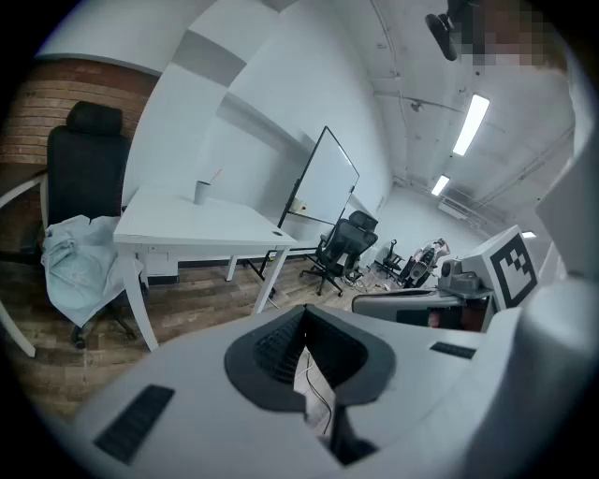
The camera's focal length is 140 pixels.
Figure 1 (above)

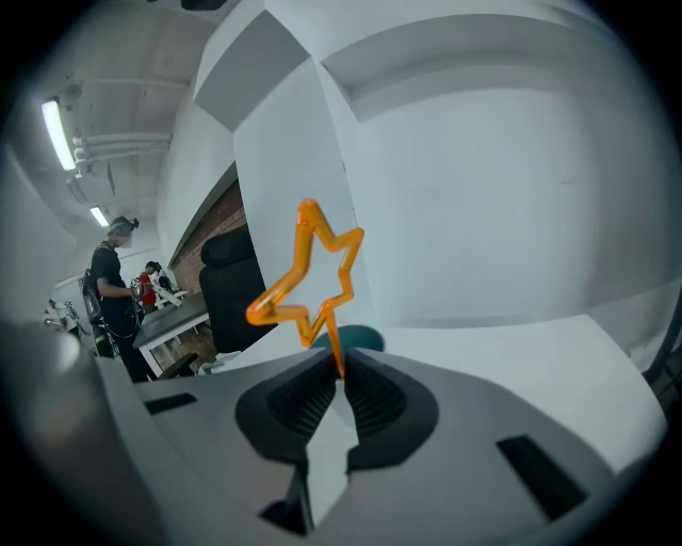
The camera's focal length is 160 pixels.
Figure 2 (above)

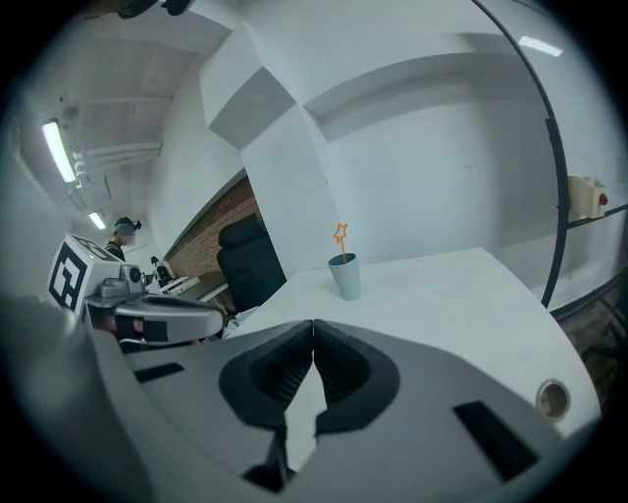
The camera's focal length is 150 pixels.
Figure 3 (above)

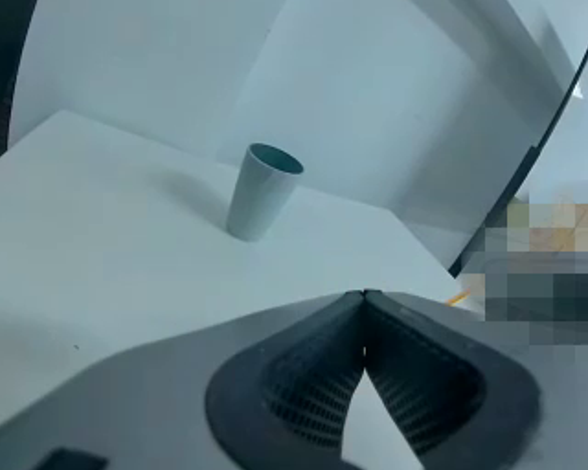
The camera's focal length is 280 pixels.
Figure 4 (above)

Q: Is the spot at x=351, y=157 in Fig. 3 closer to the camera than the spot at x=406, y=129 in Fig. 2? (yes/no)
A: No
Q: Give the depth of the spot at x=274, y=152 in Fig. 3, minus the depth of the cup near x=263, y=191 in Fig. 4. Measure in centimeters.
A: 24 centimetres
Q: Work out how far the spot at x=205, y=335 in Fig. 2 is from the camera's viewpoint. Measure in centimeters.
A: 199 centimetres
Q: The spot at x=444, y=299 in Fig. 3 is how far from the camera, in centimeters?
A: 26 centimetres
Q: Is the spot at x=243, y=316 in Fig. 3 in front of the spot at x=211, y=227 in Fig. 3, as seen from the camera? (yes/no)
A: Yes
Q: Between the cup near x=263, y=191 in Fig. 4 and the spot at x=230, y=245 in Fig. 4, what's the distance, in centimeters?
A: 9 centimetres
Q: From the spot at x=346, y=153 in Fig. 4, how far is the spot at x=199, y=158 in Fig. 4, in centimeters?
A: 45 centimetres
